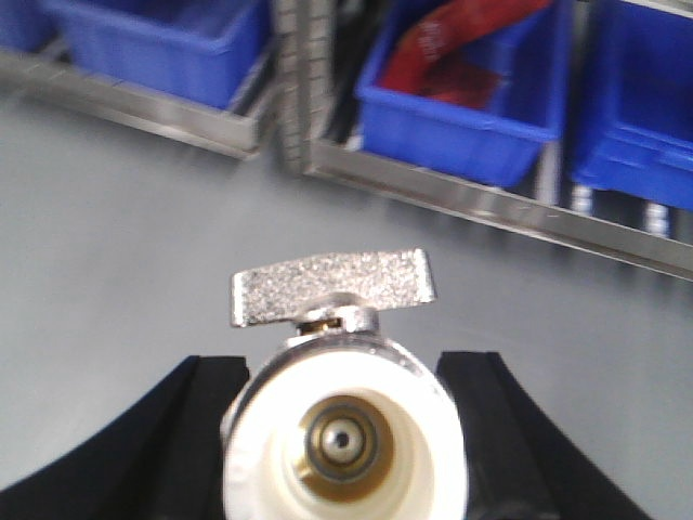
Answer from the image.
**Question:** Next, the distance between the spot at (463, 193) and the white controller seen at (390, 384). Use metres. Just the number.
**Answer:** can't see any white controller

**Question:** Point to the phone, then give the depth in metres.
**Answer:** phone not visible

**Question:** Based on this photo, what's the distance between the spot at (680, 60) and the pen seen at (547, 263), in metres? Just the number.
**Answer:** no pen in view

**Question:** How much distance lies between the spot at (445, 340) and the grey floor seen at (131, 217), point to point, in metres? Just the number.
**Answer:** 0.78

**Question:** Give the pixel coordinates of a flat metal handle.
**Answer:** (334, 286)

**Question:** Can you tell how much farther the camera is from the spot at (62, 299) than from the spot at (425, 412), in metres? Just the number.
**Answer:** 1.08

